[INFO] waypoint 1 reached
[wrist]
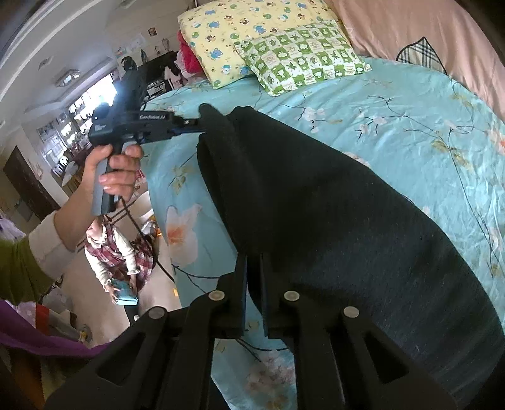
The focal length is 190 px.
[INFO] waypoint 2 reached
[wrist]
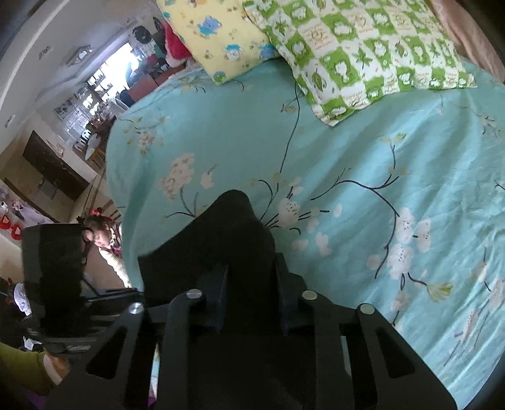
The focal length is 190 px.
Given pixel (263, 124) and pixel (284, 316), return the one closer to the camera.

Pixel (284, 316).

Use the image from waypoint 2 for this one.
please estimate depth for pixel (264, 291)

9.8 centimeters.

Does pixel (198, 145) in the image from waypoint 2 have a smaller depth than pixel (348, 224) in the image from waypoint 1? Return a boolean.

False

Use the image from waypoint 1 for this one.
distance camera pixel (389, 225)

12.1 centimeters.

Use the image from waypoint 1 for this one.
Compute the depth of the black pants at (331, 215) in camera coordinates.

14.6 centimeters.

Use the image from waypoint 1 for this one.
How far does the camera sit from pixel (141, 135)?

23.0 centimeters.

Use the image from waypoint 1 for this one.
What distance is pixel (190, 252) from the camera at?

20.0 centimeters.

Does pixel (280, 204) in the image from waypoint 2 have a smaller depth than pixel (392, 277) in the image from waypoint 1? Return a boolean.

False

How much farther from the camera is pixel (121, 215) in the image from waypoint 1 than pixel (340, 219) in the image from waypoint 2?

158.2 centimeters.

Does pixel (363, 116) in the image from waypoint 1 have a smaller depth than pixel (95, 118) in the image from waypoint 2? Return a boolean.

True

